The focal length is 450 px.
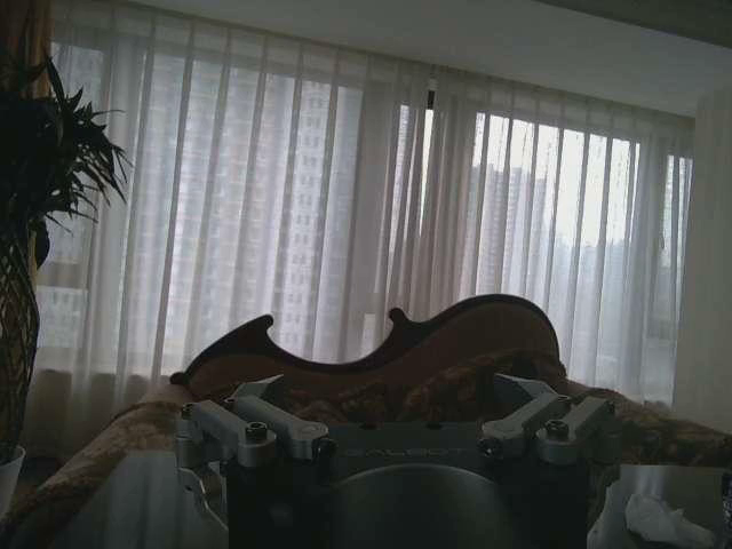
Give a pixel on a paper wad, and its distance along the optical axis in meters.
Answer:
[662, 519], 0.511 meters

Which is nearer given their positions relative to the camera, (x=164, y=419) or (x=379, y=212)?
(x=164, y=419)

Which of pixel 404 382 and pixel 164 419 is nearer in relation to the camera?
pixel 164 419

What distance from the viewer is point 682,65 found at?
6.912 feet

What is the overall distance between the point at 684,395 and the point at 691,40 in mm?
1679

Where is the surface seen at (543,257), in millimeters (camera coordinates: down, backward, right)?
(-134, -2770, 1084)

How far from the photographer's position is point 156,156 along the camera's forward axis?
2.301 metres

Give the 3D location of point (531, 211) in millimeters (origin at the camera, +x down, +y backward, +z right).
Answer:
(-421, -2758, 1002)

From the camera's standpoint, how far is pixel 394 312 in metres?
1.965

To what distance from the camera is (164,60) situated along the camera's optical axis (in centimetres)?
230.3

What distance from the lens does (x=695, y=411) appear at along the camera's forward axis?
2.233 m

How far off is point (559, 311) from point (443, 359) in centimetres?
123.8

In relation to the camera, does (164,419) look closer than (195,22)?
Yes

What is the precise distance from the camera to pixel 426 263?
2.615 meters

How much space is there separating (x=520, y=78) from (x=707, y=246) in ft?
4.279

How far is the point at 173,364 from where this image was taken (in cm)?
231.0

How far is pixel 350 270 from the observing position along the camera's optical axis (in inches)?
98.68

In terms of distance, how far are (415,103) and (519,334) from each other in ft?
4.747
